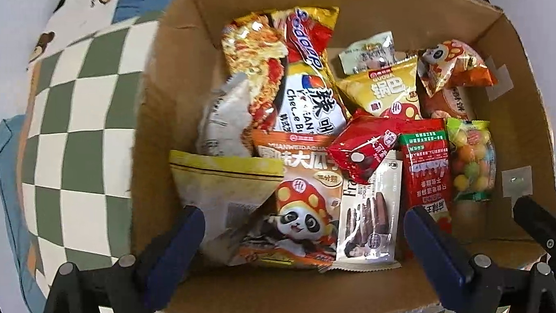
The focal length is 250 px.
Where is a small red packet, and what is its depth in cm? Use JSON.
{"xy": [368, 138], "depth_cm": 17.8}
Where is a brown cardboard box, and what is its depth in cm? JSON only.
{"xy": [422, 14], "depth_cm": 21.0}
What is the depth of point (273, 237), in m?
0.170
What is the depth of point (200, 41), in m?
0.220
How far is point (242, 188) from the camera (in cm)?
16.5
